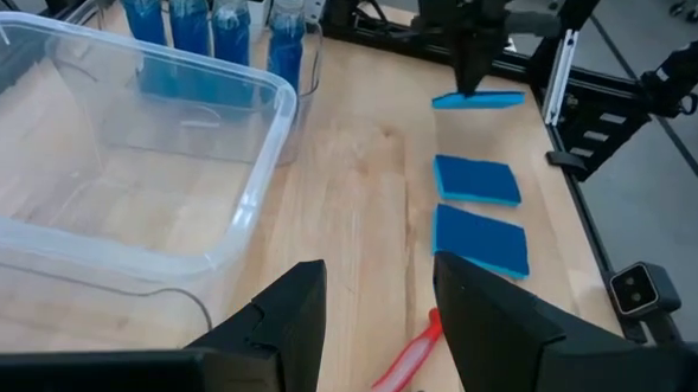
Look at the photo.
Input: Which is nearer to the camera, would you say: the point at (621, 50) or the point at (101, 223)? Tell me briefly.
Output: the point at (101, 223)
Input: How far is it from the point at (26, 235) over to the point at (671, 187)? Tell me briefly.
Output: I get 2694 mm.
Input: The point at (293, 185) — depth? Tell me briefly.
Output: The depth is 438 mm.
Input: Which is farther from the spot the photo was taken from, the point at (672, 31) or the point at (317, 238)? Tell me briefly.
Output: The point at (672, 31), it's more distant.
Input: Now find how far the point at (621, 50) is from the point at (672, 31). Tell me briefly.
Output: ~1039 mm
Input: What's the z-distance of the point at (26, 235) from the camera? Tell me briefly.
Output: 186 mm, roughly.
Input: the depth at the point at (671, 187)? Tell me briefly.
Output: It's roughly 2090 mm from the lens.
